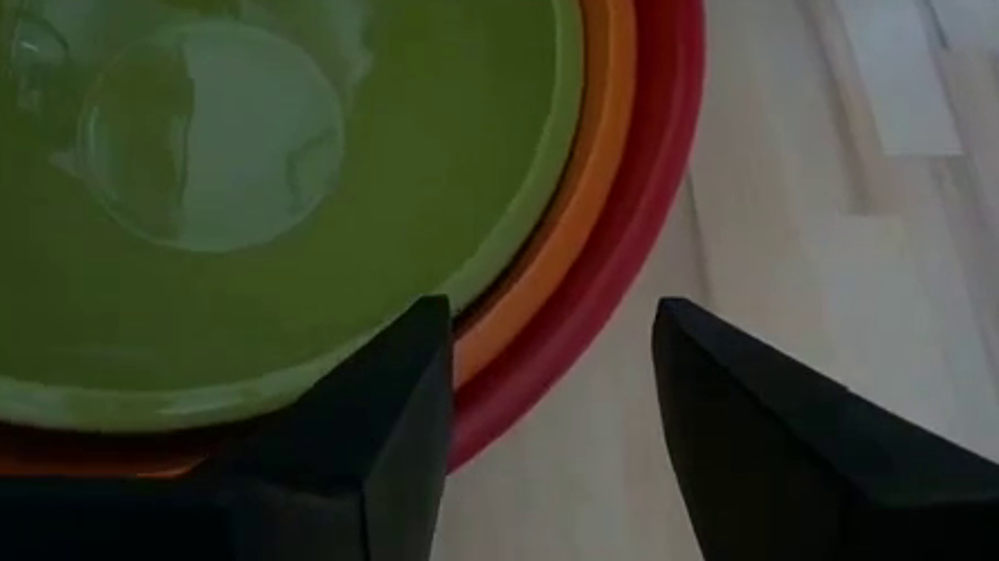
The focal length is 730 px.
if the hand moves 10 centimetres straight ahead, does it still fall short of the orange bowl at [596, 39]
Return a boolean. false
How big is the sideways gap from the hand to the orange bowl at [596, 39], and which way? 1.5 centimetres right
